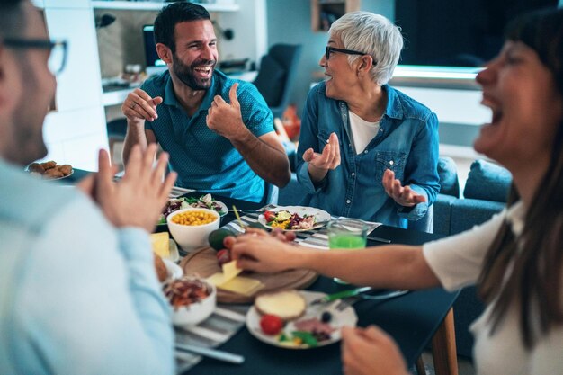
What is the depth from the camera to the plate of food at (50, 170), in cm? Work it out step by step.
Edges: (29, 165), (71, 175)
Real size parallel to the image plane ≈ 17.7 cm
Size in pixels = √((71 − 29)² + (175 − 165)²) = 43 px
Focal length ≈ 510 px
Distance = focal length × real size ÷ size in pixels = 510 × 17.7 ÷ 43 = 209.9 cm
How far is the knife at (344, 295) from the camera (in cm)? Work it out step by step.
Edges: (310, 303), (371, 288)
Real size parallel to the image plane ≈ 13.3 cm
Size in pixels = √((371 − 310)² + (303 − 288)²) = 63 px
Distance = focal length × real size ÷ size in pixels = 510 × 13.3 ÷ 63 = 107.7 cm
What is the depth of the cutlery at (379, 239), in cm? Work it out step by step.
Edges: (366, 238), (391, 243)
Real size parallel to the image plane ≈ 6.9 cm
Size in pixels = √((391 − 366)² + (243 − 238)²) = 25 px
Distance = focal length × real size ÷ size in pixels = 510 × 6.9 ÷ 25 = 140.8 cm
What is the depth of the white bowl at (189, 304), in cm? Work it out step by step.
Edges: (163, 291), (216, 291)
Real size parallel to the image plane ≈ 10.1 cm
Size in pixels = 216 − 163 = 53 px
Distance = focal length × real size ÷ size in pixels = 510 × 10.1 ÷ 53 = 97.2 cm
